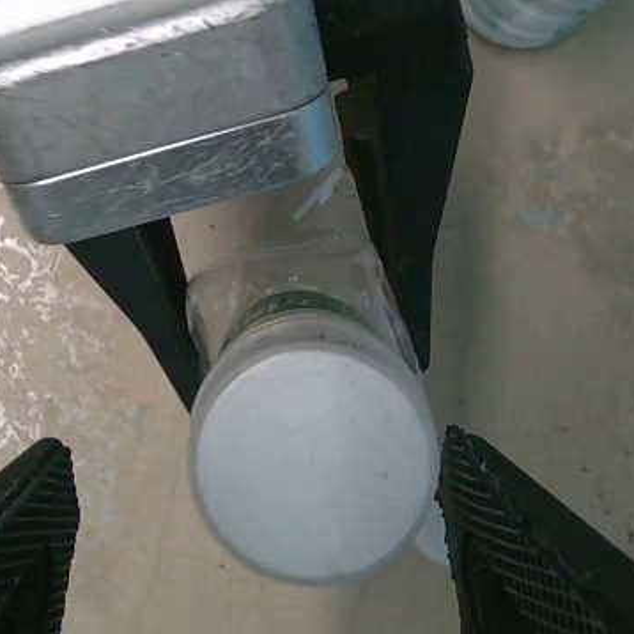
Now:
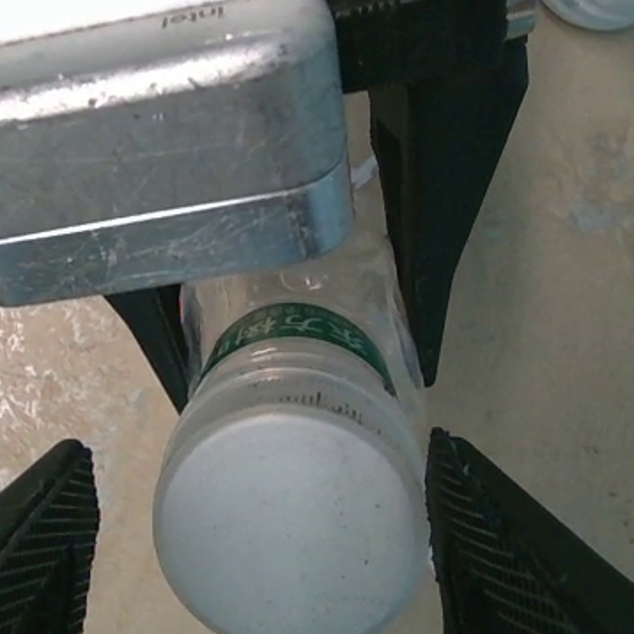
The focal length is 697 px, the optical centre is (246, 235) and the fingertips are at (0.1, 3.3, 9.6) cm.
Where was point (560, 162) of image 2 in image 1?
[502, 167]
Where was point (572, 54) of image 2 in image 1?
[501, 70]
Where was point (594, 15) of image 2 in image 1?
[515, 34]
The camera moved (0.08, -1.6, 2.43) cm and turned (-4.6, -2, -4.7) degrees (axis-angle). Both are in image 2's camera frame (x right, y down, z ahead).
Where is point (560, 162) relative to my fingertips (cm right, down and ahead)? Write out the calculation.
Match in image 1: (502, 167)
Lens distortion: small
With the camera's turn undone = (502, 167) rotated by (4.6, 2, 4.7) degrees = (540, 132)
Disparity in y = 132 − 162 = -30 px
Pixels from centre = 132 − 235 = -103 px
Depth = (focal length × move down − pixels from centre × move ahead) ÷ disparity = (697 × (-1.6) − (-103) × 2.43) ÷ (-30) = (-1115.2 − (-250.29)) ÷ (-30) = -864.91 ÷ (-30) = 28.8 cm
Right of the camera = (x − centre x) × depth ÷ focal length = (560 − 246) × 28.8 ÷ 697 = 13.0 cm
Down from the camera = (y − centre y) × depth ÷ focal length = (162 − 235) × 28.8 ÷ 697 = -3.0 cm
From the fingertips = (right, down, depth) − fingertips = (13.0, -3.0, 28.8) − (0.1, 3.3, 9.6) = (12.9, -6.3, 19.2) cm
Would the fingertips close on that exact spot? no
